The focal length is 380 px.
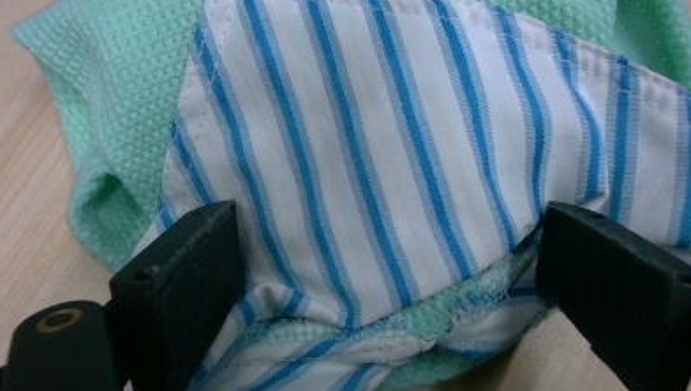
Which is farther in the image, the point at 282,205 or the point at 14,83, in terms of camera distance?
the point at 14,83

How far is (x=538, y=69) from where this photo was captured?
3.31 inches

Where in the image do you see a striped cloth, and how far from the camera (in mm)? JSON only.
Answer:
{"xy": [406, 138], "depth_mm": 85}

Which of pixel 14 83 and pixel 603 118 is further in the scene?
pixel 14 83

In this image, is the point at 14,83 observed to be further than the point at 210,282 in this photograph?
Yes

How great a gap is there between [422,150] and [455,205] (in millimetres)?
14

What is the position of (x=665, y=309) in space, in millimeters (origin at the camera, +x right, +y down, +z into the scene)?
(51, 18, 59)

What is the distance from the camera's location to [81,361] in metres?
0.052

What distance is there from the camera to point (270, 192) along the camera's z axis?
88mm

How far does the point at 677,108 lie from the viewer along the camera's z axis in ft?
0.269

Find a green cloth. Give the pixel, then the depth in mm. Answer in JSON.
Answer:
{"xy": [96, 85], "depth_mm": 93}

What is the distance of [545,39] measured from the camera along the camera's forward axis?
0.085 meters

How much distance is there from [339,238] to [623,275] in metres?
0.055

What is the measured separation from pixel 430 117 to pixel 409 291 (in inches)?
1.54

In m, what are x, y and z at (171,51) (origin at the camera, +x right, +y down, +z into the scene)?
(-0.040, -0.033, 0.089)

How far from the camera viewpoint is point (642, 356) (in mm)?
63

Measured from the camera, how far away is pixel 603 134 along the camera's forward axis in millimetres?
84

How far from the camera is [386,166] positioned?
86 mm

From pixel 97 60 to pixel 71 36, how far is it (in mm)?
10
